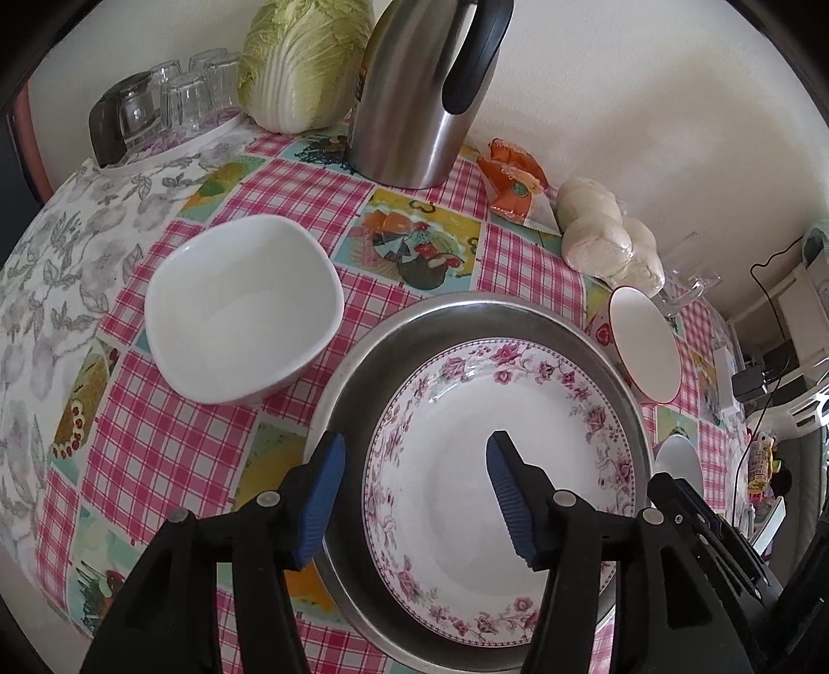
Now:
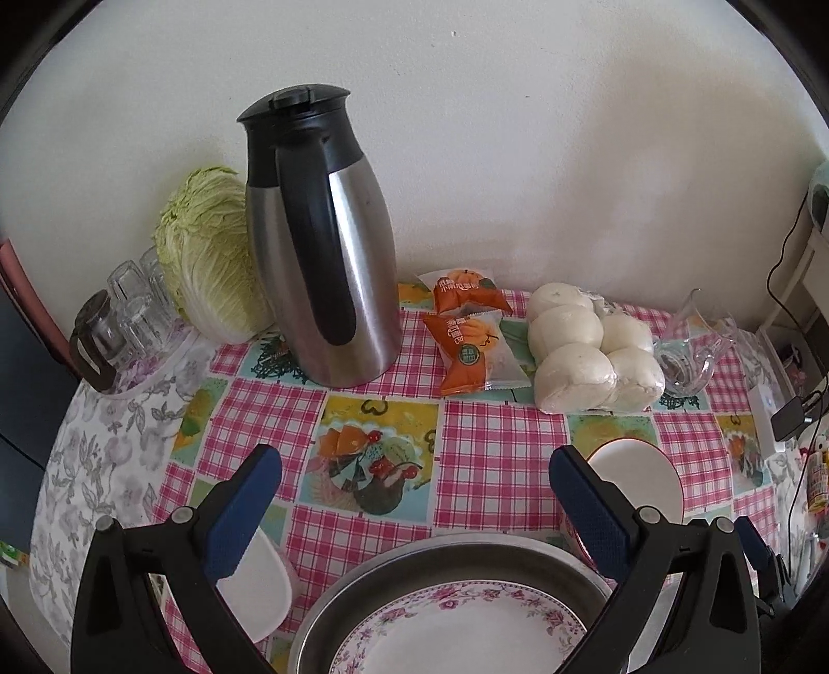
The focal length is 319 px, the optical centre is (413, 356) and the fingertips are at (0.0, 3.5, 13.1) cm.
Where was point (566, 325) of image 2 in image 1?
[598, 202]
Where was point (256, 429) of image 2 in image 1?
[295, 195]
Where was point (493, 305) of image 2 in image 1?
[534, 174]
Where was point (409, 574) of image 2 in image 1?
[471, 330]
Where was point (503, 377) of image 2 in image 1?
[540, 221]
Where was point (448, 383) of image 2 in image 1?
[497, 204]
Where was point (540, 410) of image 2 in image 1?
[564, 260]
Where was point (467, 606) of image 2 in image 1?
[518, 385]
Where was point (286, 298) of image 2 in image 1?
[390, 82]
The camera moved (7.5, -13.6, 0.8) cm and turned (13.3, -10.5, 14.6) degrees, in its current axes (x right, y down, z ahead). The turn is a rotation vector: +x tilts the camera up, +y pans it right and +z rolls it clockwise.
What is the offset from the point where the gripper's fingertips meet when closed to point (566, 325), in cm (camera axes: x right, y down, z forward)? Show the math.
In image 1: (598, 202)
Lens distortion: too large to triangulate
Estimated depth ≈ 27.9 cm
Right of the camera ≈ 14.6 cm
Down from the camera ≈ -2.9 cm
Offset = (right, down, depth) - fingertips = (14.6, -2.9, 27.9) - (0.0, 3.5, 13.1) = (14.6, -6.4, 14.8) cm
Between the fingers? no
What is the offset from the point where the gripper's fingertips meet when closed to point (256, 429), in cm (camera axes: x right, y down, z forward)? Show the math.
In image 1: (295, 195)
Lens distortion: too large to triangulate
Estimated depth ≈ 29.5 cm
Right of the camera ≈ -16.3 cm
Down from the camera ≈ 7.5 cm
Offset = (right, down, depth) - fingertips = (-16.3, 7.5, 29.5) - (0.0, 3.5, 13.1) = (-16.3, 4.0, 16.4) cm
Between the fingers? no
